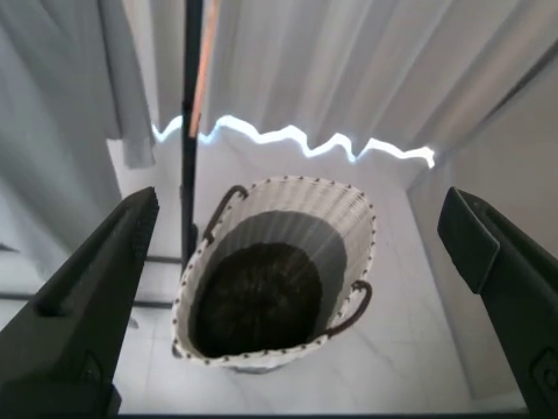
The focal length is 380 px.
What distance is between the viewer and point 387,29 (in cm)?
112.9

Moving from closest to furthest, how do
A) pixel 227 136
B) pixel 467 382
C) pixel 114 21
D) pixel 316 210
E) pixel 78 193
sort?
1. pixel 78 193
2. pixel 114 21
3. pixel 316 210
4. pixel 467 382
5. pixel 227 136

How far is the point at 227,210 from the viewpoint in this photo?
0.76 m

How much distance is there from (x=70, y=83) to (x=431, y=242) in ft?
4.14

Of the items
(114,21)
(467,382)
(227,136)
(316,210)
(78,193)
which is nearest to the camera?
(78,193)

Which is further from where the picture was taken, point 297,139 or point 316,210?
point 297,139

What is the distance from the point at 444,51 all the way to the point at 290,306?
3.064 feet

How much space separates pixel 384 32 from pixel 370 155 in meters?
0.55

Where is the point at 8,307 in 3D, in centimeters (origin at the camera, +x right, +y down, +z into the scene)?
(-72.6, 26.4, 98.6)

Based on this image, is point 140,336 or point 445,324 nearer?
point 140,336

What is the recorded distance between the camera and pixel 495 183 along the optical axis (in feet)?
3.85

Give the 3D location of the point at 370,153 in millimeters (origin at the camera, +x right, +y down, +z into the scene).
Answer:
(380, -236, 1585)

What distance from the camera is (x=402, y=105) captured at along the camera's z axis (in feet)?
4.54

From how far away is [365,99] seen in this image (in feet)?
4.45

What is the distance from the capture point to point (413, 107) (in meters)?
1.40

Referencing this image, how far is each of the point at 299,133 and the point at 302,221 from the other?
615mm

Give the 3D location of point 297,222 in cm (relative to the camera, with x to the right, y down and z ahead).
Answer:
(4.7, 3.5, 101.2)

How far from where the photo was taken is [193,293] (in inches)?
31.67

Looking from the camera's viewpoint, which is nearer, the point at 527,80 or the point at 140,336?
the point at 140,336

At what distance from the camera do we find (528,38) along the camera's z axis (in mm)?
1182

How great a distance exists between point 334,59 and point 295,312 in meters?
0.80

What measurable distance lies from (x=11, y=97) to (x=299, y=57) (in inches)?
38.94

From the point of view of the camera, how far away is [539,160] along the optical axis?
1.05 m
